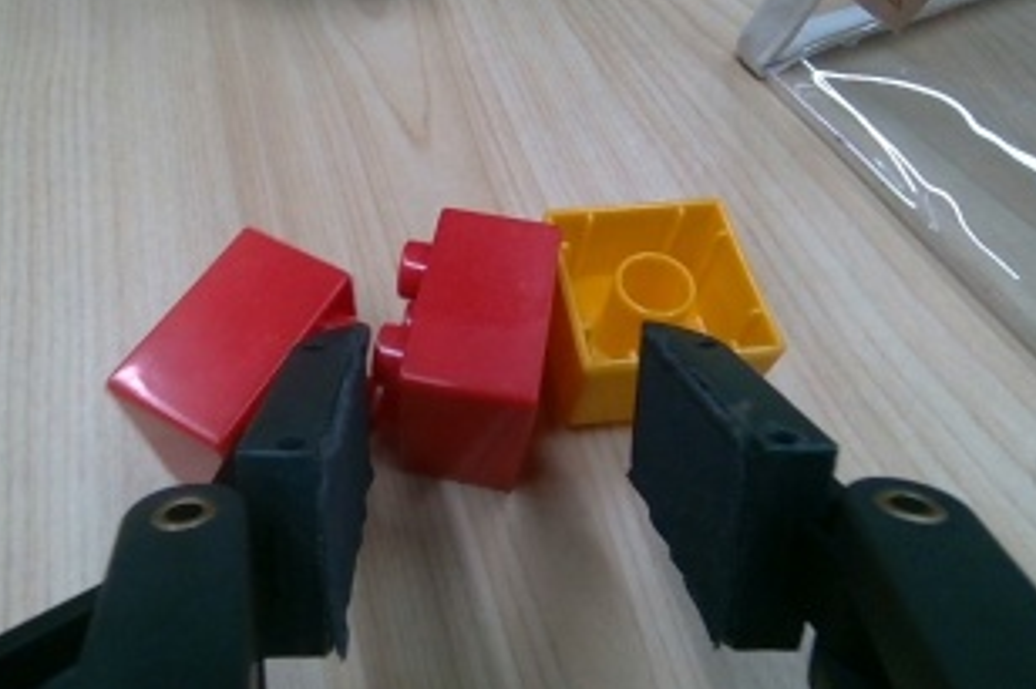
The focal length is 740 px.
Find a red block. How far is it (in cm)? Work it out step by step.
Position in the image: (462, 354)
Opposite edges: (378, 335), (544, 359)
Size in pixels = √((544 − 378)² + (359 − 335)²) = 168 px
Physical size ≈ 2.0 cm
Distance = focal length × physical size ÷ size in pixels = 740 × 2.0 ÷ 168 = 8.8 cm
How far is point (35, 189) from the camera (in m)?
0.155
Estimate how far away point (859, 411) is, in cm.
13.1
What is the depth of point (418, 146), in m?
0.165
